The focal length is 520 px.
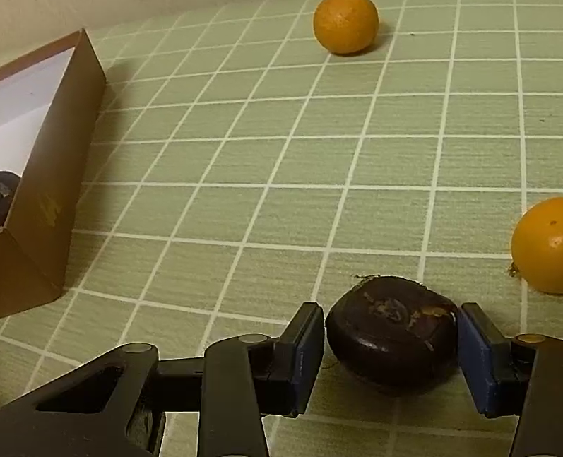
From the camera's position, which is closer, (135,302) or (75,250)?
(135,302)

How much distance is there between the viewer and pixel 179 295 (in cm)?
21.6

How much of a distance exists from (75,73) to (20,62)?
0.275 ft

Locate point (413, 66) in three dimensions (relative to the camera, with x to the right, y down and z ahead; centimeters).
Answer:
(7.3, -9.1, 28.1)

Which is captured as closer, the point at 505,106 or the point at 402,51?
the point at 505,106

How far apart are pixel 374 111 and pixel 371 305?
0.492ft

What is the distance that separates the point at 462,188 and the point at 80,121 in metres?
0.231

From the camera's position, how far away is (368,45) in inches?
11.71

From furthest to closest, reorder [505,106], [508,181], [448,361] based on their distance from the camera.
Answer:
[505,106], [508,181], [448,361]

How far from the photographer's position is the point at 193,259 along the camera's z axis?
0.227m

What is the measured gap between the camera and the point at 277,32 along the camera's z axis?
35.2 cm

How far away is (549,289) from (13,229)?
0.210 meters

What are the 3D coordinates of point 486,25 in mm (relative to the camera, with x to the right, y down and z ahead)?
(123, -126, 292)

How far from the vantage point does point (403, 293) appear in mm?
137

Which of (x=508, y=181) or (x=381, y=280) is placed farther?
(x=508, y=181)

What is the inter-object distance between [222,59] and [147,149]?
0.093 meters

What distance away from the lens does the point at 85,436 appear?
0.067 m

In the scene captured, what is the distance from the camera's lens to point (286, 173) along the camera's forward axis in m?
0.247

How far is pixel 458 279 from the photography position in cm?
18.2

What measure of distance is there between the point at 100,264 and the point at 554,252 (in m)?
0.195

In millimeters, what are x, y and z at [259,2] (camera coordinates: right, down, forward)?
(-22, -178, 395)

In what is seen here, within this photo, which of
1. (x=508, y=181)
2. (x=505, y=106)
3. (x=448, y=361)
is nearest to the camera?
(x=448, y=361)

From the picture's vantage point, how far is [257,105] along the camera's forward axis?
0.966 feet
